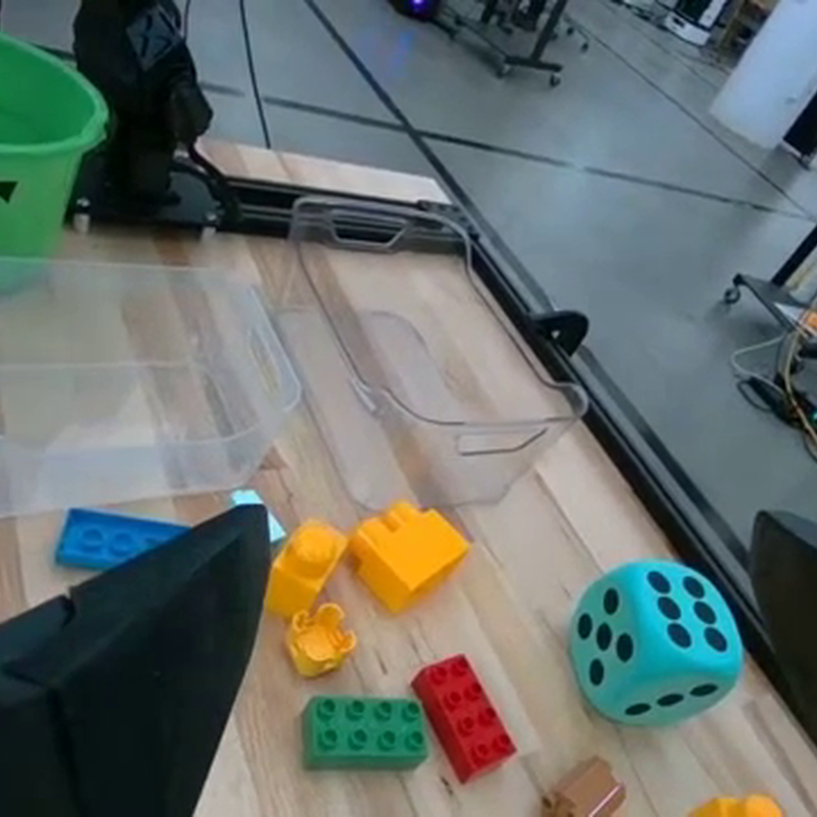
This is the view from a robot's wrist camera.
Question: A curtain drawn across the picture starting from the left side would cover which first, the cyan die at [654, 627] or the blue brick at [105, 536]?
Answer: the blue brick

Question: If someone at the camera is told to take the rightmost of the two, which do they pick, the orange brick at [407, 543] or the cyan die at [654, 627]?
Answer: the cyan die

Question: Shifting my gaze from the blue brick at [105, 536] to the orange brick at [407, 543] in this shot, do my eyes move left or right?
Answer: right

